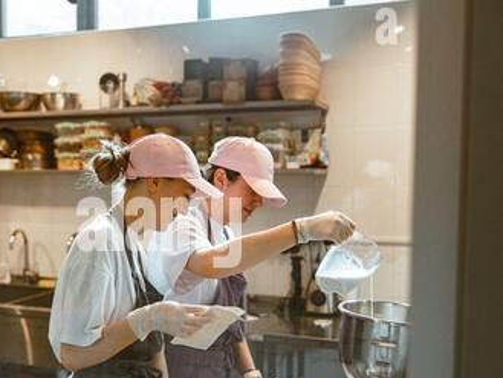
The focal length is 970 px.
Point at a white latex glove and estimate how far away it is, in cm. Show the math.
Pixel: (167, 319)
Edge pixels: (129, 322), (208, 317)
Size in pixels = sqrt((208 - 129)**2 + (322 - 317)**2) = 79 px
Real size ~ 21.6 cm
Depth = focal length * real size / size in pixels = 970 * 21.6 / 79 = 265.2 cm
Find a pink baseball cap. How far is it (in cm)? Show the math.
Pixel: (167, 162)
Edge pixels: (129, 146), (222, 193)
Size in pixels = sqrt((222 - 129)**2 + (193 - 146)**2) = 104 px
Real size ~ 29.1 cm
Depth = focal length * real size / size in pixels = 970 * 29.1 / 104 = 271.4 cm
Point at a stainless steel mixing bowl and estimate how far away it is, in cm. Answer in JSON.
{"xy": [375, 346], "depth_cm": 268.4}
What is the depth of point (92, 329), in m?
2.647
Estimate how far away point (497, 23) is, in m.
1.807
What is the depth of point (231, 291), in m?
2.837
